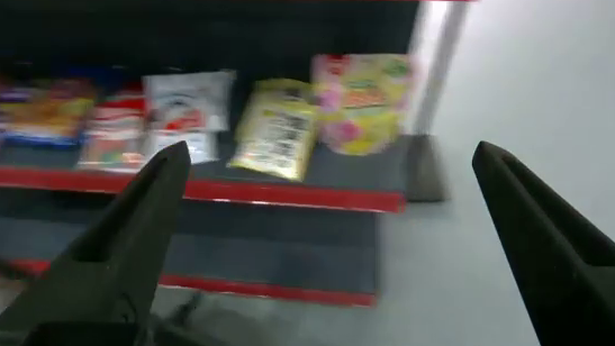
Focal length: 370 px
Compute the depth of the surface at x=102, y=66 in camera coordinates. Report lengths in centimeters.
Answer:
88.1cm.
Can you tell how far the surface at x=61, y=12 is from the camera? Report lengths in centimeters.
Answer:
78.1cm.
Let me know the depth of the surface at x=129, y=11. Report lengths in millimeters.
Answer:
765mm.
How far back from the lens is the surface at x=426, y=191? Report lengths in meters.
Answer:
1.247m.
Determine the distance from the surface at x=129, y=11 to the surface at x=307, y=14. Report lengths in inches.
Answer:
14.8in.
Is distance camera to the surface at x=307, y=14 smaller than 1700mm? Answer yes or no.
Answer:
Yes.
